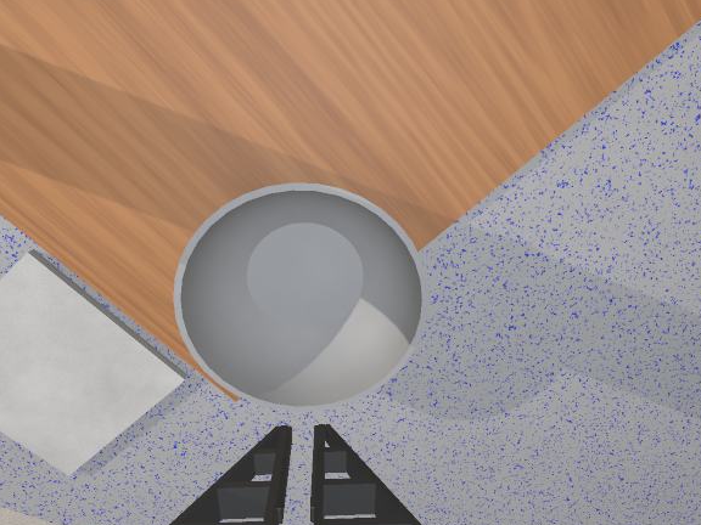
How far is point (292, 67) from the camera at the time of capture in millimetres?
198

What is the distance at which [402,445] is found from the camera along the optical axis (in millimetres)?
281

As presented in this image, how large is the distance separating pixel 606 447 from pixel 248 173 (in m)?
0.28

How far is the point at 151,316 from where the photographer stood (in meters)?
0.24

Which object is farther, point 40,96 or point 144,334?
point 144,334

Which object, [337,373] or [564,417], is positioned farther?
[564,417]

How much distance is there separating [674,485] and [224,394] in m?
0.30

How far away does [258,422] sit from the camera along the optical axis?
268 millimetres

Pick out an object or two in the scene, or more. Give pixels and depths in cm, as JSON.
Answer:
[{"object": "tile", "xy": [56, 366], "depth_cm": 24.1}, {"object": "bowl", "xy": [301, 297], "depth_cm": 23.3}]

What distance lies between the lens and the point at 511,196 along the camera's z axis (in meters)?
0.23

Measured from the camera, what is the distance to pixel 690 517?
32.0 cm

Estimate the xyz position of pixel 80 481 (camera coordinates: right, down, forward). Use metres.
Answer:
(-0.164, 0.134, 0.275)

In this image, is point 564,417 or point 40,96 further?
point 564,417

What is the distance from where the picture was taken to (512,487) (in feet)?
0.98

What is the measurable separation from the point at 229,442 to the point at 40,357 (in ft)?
0.37

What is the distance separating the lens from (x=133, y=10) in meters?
0.19

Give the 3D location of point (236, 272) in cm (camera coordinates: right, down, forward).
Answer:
(-5.6, 0.5, 22.3)
